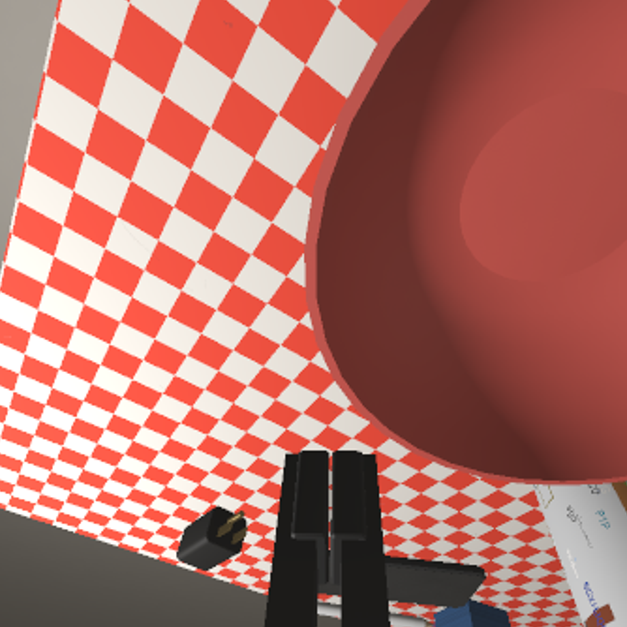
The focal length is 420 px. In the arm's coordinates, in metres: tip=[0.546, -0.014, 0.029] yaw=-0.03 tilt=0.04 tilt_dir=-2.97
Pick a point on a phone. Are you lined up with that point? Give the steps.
Phone: at (425, 582)
Spot straight below the gripper: (343, 281)
Offset right in the image ≈ 0.073 m
Offset up in the image ≈ -0.286 m
Image right, in the arm's axes = (cos(yaw), sin(yaw)) = (cos(-0.03), sin(-0.03)) = (1.000, -0.030)
Image up, in the arm's axes = (-sin(yaw), cos(yaw)) = (0.030, 1.000)
Move = offset right × image right + offset up × image up = 0.073 × (1.000, -0.030) + (-0.286) × (0.030, 1.000) = (0.064, -0.288) m
Goal = tip + move = (0.546, -0.014) + (0.064, -0.288) = (0.610, -0.302) m
Distance to move = √(0.064² + (-0.288)²) = 0.295 m
Lined up (within 0.02 m)? 0.295 ≥ 0.02, so no
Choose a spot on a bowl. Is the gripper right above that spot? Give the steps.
Bowl: at (573, 228)
Spot straight below the gripper: (343, 281)
Offset right in the image ≈ 0.090 m
Offset up in the image ≈ 0.029 m
Image right, in the arm's axes = (cos(yaw), sin(yaw)) = (cos(-0.03), sin(-0.03)) = (1.000, -0.030)
Image up, in the arm's axes = (-sin(yaw), cos(yaw)) = (0.030, 1.000)
Move = offset right × image right + offset up × image up = 0.090 × (1.000, -0.030) + 0.029 × (0.030, 1.000) = (0.091, 0.026) m
Goal = tip + move = (0.546, -0.014) + (0.091, 0.026) = (0.637, 0.012) m
Distance to move = √(0.091² + 0.026²) = 0.095 m
Lined up (within 0.02 m)? 0.095 ≥ 0.02, so no
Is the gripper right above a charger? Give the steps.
Charger: at (213, 539)
Spot straight below the gripper: (343, 281)
Offset right in the image ≈ -0.088 m
Offset up in the image ≈ -0.195 m
Image right, in the arm's axes = (cos(yaw), sin(yaw)) = (cos(-0.03), sin(-0.03)) = (1.000, -0.030)
Image up, in the arm's axes = (-sin(yaw), cos(yaw)) = (0.030, 1.000)
Move = offset right × image right + offset up × image up = -0.088 × (1.000, -0.030) + (-0.195) × (0.030, 1.000) = (-0.094, -0.192) m
Goal = tip + move = (0.546, -0.014) + (-0.094, -0.192) = (0.452, -0.206) m
Distance to move = √((-0.094)² + (-0.192)²) = 0.214 m
Lined up (within 0.02 m)? 0.214 ≥ 0.02, so no
